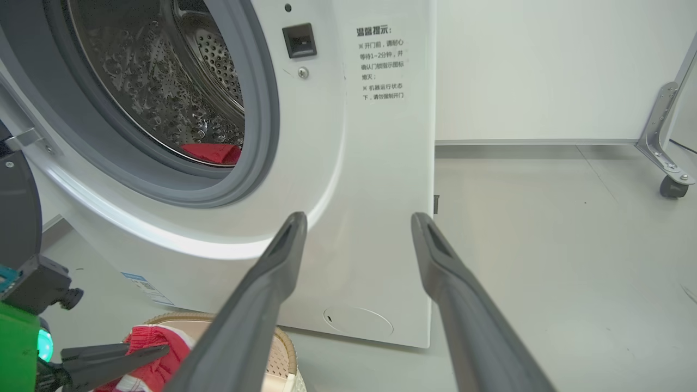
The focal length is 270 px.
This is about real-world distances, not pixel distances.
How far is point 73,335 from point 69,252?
16.64 inches

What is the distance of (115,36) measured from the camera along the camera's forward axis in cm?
39.1

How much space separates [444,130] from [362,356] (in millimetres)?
631

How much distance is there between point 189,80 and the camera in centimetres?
54.9

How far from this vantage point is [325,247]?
29.8 cm

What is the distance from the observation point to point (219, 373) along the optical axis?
0.053m

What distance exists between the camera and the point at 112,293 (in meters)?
0.629

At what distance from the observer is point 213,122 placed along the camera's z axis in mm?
559

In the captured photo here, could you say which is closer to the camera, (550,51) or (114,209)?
(114,209)

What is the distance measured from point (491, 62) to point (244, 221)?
674mm

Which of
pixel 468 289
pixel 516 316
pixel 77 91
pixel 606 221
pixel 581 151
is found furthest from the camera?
pixel 581 151

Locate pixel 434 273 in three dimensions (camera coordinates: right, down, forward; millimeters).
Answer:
(28, 18, 86)

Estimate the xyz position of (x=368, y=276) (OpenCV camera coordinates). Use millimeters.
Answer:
(25, 73, 316)

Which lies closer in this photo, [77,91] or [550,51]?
[77,91]

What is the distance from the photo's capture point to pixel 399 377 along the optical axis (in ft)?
1.300

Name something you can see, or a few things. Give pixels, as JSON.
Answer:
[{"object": "washing machine door", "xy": [17, 212]}, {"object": "caster", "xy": [672, 185]}]

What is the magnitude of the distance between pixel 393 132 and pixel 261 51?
115 mm

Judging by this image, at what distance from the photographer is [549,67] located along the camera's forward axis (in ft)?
1.970
